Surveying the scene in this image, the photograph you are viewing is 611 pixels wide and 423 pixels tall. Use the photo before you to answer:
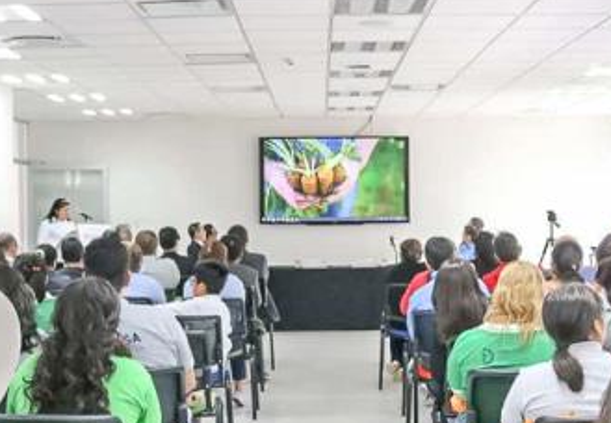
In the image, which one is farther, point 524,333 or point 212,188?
point 212,188

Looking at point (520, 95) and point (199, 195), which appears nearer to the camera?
point (520, 95)

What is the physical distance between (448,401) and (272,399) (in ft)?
10.9

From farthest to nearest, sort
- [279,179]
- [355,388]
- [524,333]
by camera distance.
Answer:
[279,179] > [355,388] > [524,333]

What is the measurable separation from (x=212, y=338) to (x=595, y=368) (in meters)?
2.95

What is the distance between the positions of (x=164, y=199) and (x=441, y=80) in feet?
20.4

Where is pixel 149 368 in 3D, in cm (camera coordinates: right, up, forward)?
(-63, -64, 414)

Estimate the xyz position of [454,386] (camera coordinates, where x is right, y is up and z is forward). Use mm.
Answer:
(636, -751, 4358)

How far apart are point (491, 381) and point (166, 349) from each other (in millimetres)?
1464

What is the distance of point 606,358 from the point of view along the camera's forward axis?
3285mm

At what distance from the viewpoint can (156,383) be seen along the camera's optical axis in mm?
4020

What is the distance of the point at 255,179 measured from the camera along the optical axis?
16556 millimetres

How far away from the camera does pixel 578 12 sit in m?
7.72

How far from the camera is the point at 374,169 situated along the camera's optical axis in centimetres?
1645

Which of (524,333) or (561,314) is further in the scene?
(524,333)

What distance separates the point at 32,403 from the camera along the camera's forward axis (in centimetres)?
319

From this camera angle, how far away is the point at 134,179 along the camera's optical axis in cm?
1660

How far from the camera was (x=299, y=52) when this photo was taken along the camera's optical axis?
969 cm

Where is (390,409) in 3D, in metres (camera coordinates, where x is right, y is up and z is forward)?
(0.63, -1.47, 7.56)

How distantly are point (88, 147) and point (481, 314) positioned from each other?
40.5 ft

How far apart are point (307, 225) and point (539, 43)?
7738 mm

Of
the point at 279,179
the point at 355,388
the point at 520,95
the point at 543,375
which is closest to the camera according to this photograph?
the point at 543,375

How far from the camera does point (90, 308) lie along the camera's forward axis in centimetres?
318
